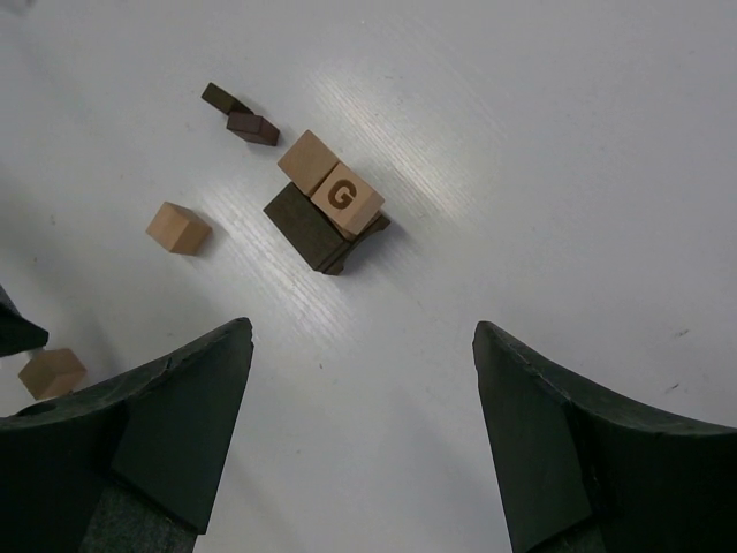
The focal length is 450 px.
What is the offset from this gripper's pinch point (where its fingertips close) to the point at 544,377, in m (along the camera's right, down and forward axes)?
(0.040, 0.003, -0.054)

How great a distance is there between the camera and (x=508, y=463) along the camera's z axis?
0.11 metres

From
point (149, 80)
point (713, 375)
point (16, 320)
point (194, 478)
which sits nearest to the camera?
point (194, 478)

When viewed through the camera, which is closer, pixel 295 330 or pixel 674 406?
pixel 674 406

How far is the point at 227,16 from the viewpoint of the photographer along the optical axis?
1.258 feet

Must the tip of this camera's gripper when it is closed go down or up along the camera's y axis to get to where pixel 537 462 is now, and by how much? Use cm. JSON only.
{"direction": "down", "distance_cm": 1.9}

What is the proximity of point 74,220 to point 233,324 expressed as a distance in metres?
0.36

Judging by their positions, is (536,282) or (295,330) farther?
(295,330)

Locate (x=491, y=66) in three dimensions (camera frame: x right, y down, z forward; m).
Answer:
(0.083, -0.152, 0.329)

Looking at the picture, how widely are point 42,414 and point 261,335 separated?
29.2 cm

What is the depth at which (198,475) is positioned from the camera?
0.350 feet

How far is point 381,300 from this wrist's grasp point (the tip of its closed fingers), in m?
0.19

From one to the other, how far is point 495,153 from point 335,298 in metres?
0.16

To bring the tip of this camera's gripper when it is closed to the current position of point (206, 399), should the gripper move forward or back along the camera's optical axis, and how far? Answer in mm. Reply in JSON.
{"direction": "back", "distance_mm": 38}

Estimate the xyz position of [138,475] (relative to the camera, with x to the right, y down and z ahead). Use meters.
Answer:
(-0.043, 0.036, 0.081)

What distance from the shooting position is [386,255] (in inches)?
13.40

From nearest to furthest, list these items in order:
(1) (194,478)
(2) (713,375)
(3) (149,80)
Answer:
(1) (194,478) < (2) (713,375) < (3) (149,80)

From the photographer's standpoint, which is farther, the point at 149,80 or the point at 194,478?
the point at 149,80

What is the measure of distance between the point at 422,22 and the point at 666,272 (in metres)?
0.25

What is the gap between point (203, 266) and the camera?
0.38 meters

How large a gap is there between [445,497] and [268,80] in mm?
351

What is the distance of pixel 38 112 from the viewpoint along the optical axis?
427mm

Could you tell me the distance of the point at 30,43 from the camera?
17.05 inches

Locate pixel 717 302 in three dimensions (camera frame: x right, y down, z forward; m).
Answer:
(0.219, 0.018, 0.288)

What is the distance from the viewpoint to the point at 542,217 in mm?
316

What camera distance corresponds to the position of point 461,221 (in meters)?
0.33

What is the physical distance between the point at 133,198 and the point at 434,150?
0.27 meters
